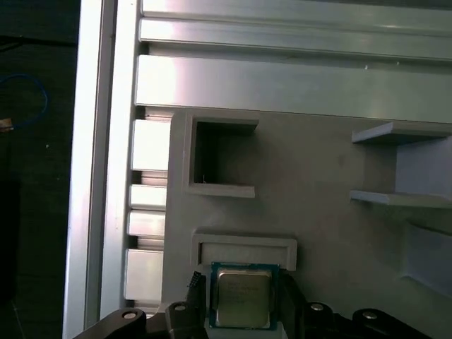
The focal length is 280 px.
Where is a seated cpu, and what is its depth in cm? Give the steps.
Position in the image: (242, 287)
Opposite edges: (210, 295), (275, 297)
Apparent size = sqrt((275 - 210)**2 + (297 - 295)**2) = 65 px
Physical size ~ 3.5 cm
Depth = focal length * physical size / apparent size = 280 * 3.5 / 65 = 15.1 cm
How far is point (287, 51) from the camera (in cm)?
17.1
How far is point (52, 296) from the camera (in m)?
1.01
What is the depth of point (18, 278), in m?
1.00
